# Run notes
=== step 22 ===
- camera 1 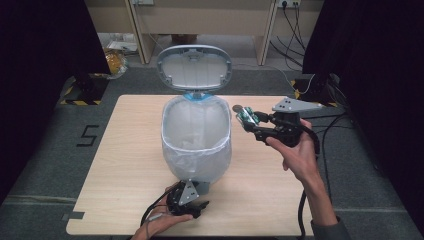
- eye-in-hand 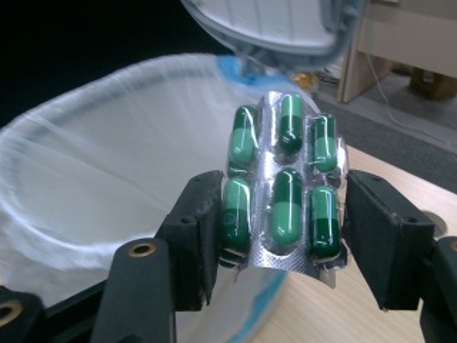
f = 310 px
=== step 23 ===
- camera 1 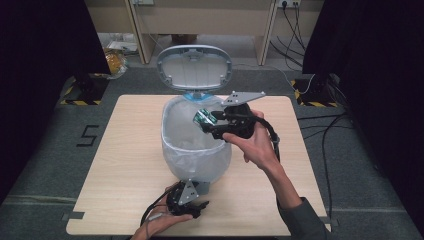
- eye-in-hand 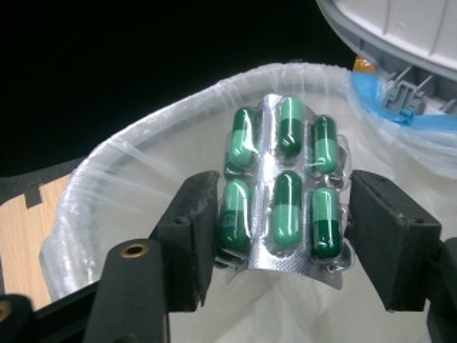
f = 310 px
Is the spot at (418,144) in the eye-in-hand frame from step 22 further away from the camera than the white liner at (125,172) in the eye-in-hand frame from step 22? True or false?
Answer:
True.
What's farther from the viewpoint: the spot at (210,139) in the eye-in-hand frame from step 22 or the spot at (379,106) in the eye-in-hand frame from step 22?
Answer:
Farther: the spot at (379,106) in the eye-in-hand frame from step 22
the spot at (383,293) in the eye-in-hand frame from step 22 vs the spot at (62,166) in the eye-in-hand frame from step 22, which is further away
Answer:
The spot at (62,166) in the eye-in-hand frame from step 22 is deeper.
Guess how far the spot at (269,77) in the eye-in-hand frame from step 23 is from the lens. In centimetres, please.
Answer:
Approximately 22.6cm.
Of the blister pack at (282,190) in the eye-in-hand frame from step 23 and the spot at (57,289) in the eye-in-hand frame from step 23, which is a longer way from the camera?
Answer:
The spot at (57,289) in the eye-in-hand frame from step 23.
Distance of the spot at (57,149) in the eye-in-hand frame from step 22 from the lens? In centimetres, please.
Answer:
Approximately 26.4cm.
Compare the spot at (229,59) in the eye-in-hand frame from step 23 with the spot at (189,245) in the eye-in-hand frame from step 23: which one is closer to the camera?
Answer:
The spot at (189,245) in the eye-in-hand frame from step 23 is nearer the lens.
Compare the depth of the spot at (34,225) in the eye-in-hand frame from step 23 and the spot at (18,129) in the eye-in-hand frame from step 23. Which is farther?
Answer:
The more distant is the spot at (18,129) in the eye-in-hand frame from step 23.
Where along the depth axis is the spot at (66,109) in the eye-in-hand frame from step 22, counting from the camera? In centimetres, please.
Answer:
Maybe 26.5cm.
